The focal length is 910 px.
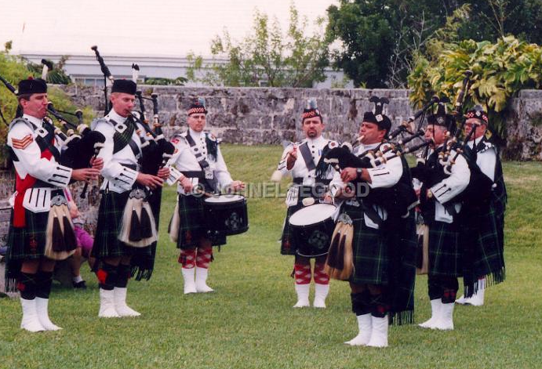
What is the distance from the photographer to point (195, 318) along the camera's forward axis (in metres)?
8.04

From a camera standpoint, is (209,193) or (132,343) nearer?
(132,343)

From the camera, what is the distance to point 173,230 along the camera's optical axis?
9750 millimetres

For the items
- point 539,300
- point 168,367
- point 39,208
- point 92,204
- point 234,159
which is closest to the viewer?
point 168,367

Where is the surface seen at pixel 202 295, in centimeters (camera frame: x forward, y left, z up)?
(947, 71, -116)

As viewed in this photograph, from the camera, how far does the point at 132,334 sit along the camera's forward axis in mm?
7161

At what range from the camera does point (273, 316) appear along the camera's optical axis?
324 inches

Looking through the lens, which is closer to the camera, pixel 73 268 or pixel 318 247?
pixel 318 247

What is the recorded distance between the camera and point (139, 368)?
238 inches

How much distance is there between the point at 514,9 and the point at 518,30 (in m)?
0.71

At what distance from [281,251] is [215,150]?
1.42 meters

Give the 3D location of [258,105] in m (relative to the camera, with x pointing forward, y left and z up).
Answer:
(21.84, 0.30, 1.91)

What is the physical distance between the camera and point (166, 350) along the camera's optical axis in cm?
659

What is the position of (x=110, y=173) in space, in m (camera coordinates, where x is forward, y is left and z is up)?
(7.75, 1.37, 0.09)

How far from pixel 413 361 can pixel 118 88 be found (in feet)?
11.5

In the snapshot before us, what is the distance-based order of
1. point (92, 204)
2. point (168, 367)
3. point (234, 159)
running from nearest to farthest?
point (168, 367) < point (92, 204) < point (234, 159)

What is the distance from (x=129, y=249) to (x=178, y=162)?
75.0 inches

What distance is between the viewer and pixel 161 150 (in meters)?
7.92

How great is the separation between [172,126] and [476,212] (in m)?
14.6

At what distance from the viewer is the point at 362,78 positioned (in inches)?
1044

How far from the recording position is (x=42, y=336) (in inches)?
273

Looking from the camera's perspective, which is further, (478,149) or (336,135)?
(336,135)

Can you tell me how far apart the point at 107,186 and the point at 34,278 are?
42.7 inches
